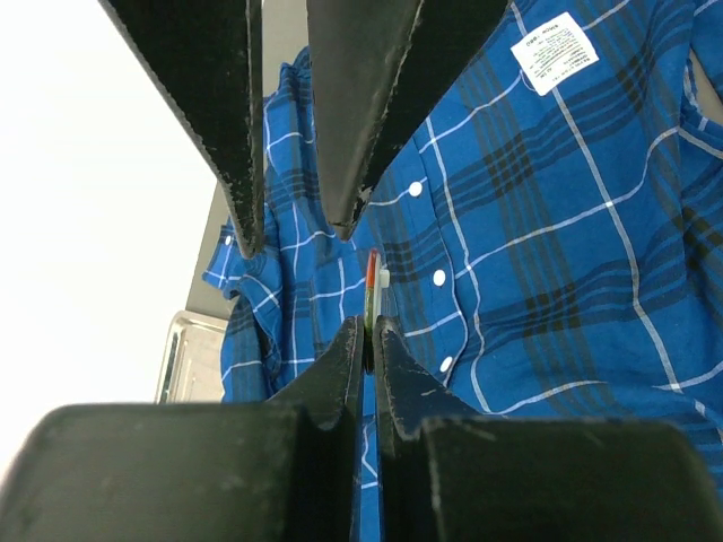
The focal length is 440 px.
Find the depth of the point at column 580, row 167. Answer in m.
0.288 meters
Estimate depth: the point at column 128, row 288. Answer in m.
0.630 meters
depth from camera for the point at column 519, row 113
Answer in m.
0.328 meters
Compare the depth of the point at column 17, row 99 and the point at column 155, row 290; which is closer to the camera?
The point at column 17, row 99
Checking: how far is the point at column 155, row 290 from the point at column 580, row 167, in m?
0.594 meters
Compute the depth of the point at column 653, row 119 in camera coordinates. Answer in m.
0.243 meters
